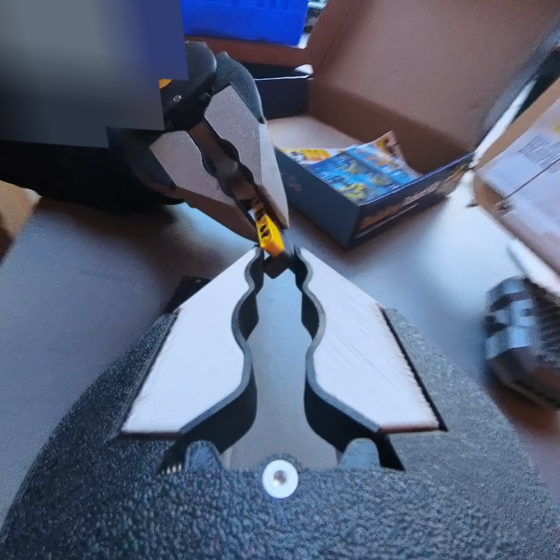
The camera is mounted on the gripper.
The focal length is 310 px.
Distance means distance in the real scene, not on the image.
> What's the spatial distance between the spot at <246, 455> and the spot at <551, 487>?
Roughly 19.3 cm.
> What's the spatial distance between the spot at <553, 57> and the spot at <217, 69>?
Roughly 217.0 cm.
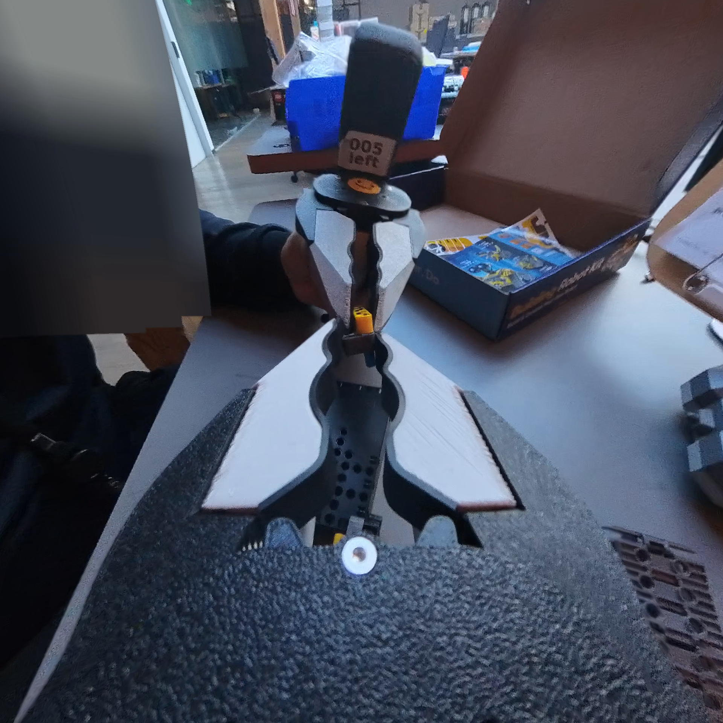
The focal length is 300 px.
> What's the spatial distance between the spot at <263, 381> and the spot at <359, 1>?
Roughly 681.5 cm.
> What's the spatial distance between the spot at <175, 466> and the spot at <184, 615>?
Roughly 3.4 cm.
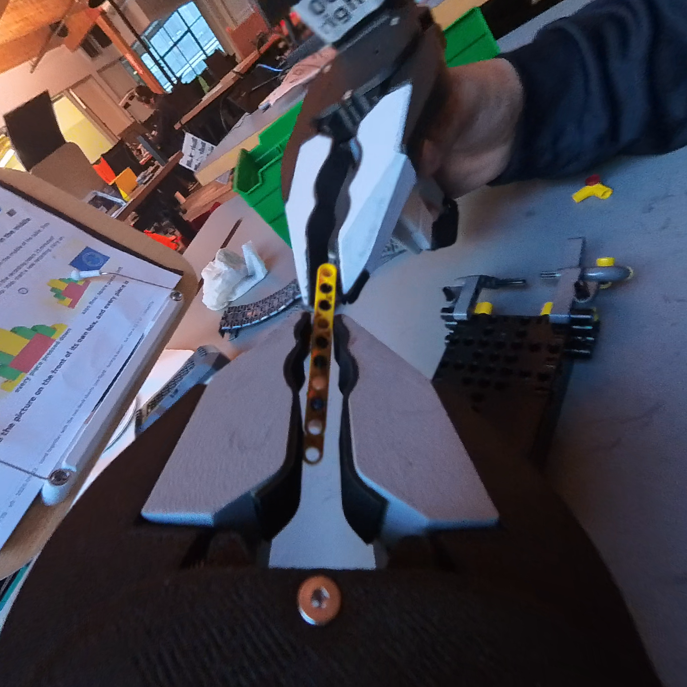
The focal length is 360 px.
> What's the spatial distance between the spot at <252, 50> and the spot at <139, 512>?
Roughly 440.2 cm.
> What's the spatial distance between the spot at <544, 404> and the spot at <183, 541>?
Roughly 15.3 cm.
